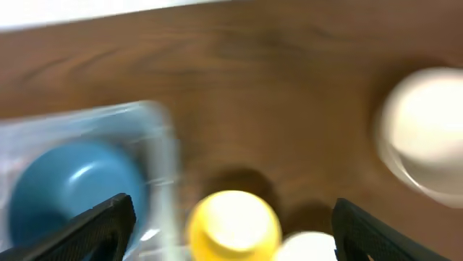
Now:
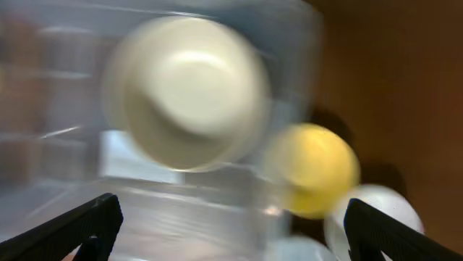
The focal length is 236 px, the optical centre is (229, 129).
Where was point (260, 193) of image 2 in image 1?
out of view
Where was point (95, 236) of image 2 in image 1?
on the gripper
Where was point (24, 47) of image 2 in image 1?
out of view
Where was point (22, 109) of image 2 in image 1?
out of view
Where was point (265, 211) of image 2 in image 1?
out of view
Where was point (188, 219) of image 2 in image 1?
out of view
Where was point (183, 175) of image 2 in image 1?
out of view
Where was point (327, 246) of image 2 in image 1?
out of view
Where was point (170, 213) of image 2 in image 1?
out of view
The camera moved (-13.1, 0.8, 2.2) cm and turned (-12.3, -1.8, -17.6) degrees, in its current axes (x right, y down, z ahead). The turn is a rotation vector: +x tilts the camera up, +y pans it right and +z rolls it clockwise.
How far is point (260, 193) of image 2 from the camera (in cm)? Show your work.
Same point in image 1: out of view, so can't triangulate
Depth: about 36.0 cm
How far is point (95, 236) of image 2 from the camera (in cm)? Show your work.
Same point in image 1: it moves with the camera, so can't triangulate
Depth: about 8.3 cm
